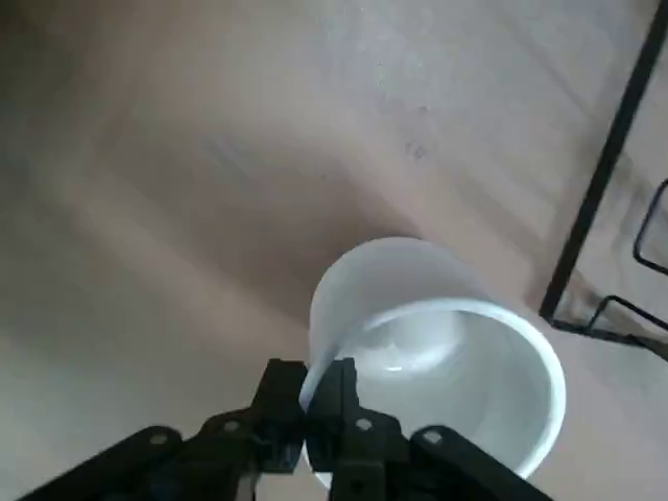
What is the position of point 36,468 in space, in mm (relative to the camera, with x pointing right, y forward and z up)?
(-212, 282, -150)

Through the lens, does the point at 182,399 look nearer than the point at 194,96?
No

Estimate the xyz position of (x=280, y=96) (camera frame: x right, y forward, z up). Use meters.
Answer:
(-0.029, 0.206, 0.081)

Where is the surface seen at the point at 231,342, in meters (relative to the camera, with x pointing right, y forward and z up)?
(-0.065, 0.248, -0.054)

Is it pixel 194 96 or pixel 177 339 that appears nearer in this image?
pixel 194 96

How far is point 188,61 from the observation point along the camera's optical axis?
0.666 ft

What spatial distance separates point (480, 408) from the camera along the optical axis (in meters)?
0.169

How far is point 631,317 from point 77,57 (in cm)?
33.5

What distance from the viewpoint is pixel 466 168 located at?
8.37 inches

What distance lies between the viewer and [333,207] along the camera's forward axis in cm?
22.1

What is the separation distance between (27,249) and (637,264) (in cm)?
35.0

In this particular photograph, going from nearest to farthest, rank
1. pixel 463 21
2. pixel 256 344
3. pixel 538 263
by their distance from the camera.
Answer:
pixel 463 21 → pixel 538 263 → pixel 256 344

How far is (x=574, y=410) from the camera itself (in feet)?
0.827

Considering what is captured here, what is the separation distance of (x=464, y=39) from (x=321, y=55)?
0.070m

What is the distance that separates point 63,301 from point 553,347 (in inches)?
11.75

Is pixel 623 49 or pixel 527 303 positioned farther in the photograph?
pixel 527 303

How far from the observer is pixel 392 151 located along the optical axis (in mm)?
212

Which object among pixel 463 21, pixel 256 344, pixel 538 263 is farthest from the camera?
pixel 256 344

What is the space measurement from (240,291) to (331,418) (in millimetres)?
143

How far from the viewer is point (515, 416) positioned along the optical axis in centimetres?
15.1

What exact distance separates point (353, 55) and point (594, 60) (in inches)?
4.64

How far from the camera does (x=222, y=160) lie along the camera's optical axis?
0.216 meters

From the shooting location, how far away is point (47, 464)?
0.281m
